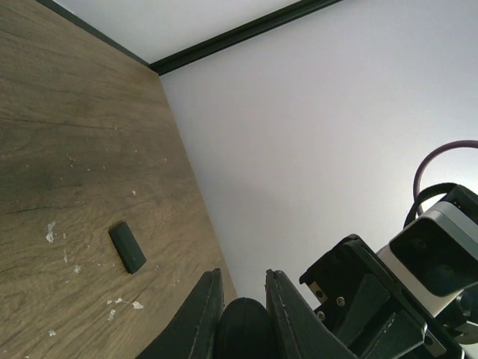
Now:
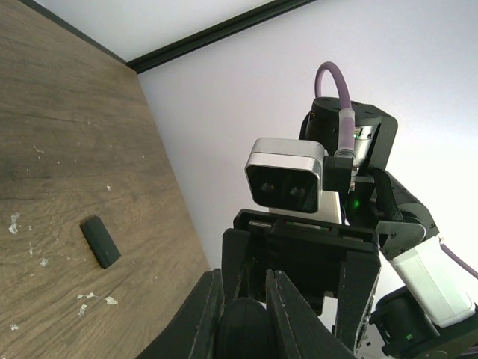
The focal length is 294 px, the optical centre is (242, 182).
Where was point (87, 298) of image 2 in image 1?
[115, 303]
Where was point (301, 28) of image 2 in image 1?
[324, 30]
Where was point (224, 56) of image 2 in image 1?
[246, 58]
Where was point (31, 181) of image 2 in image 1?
[65, 189]
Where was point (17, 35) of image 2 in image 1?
[51, 45]
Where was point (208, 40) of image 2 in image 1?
[230, 42]
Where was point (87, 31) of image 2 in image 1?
[113, 35]
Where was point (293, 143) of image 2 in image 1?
moved
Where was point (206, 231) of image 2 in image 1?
[224, 232]
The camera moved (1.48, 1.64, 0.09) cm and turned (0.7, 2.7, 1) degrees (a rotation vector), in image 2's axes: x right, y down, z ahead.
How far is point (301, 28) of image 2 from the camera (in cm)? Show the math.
Match in image 1: (324, 30)
Lens distortion: small
Corrected for the turn = (324, 30) rotated by (-0.7, -2.7, -1) degrees = (306, 35)
Disparity in y = 35 - 28 = 7 px, too small to triangulate
Depth by eye ~ 75.4 cm
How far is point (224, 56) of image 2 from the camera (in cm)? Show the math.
Match in image 1: (246, 58)
Lens distortion: small
Corrected for the turn = (246, 58) rotated by (-0.7, -2.7, -1) degrees = (230, 62)
Disparity in x = 230 - 224 = 6 px, too small to triangulate
Depth by eye ~ 77.1 cm
